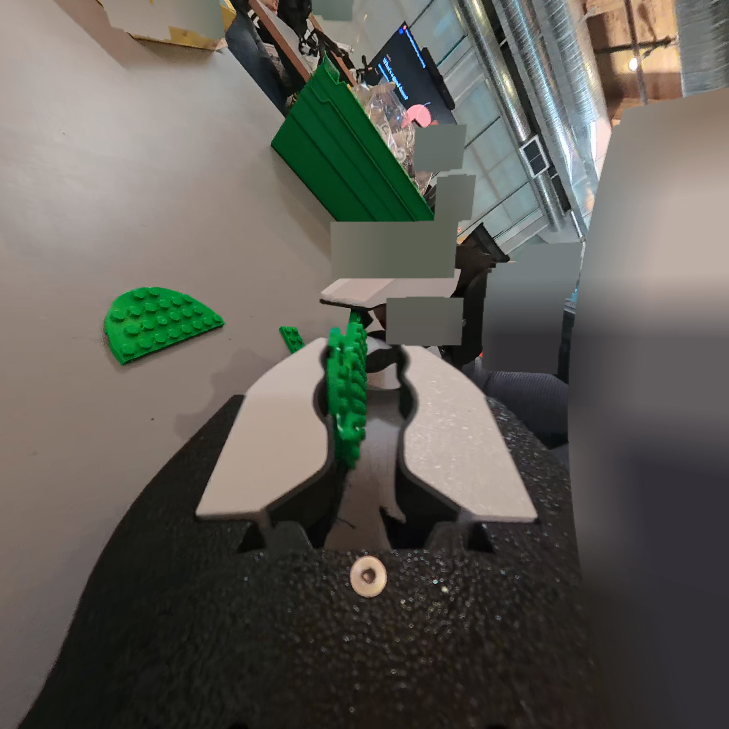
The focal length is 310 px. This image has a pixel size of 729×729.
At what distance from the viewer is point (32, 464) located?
0.094 m

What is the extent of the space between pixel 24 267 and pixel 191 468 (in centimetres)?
12.3

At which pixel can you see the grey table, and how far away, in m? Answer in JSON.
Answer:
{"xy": [118, 197], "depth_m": 0.176}

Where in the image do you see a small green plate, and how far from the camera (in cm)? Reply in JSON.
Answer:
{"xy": [292, 338], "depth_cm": 22.9}

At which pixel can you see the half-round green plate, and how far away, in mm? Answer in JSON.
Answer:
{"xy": [158, 323], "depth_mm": 150}

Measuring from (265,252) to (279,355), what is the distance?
0.114m

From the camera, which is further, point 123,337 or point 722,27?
point 722,27

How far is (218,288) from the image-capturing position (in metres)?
0.202

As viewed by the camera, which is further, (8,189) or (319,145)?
(319,145)

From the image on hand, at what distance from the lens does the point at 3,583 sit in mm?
79

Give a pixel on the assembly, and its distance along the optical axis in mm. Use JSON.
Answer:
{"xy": [347, 394], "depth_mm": 115}

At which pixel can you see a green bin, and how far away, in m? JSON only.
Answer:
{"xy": [347, 158], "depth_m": 0.450}

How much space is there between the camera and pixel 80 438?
0.349 feet

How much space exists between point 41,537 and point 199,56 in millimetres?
575

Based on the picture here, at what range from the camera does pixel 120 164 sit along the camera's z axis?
7.52 inches

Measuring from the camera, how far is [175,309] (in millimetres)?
163

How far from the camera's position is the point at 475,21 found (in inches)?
183.74

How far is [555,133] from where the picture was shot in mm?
4483

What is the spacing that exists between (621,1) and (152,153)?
5.164 m

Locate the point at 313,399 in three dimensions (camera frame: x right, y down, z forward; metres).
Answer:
(-0.015, 0.011, 0.092)

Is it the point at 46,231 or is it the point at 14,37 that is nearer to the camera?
the point at 46,231

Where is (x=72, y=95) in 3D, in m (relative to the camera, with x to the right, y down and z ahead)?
(-0.181, -0.166, 0.189)
